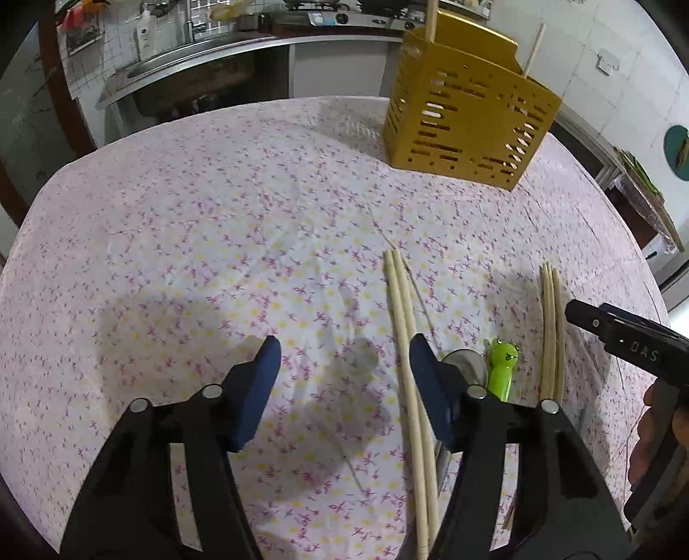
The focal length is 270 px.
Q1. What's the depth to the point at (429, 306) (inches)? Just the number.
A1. 6.6

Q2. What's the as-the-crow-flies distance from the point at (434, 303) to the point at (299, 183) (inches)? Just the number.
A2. 5.6

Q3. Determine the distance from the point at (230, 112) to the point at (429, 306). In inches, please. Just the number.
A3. 12.9

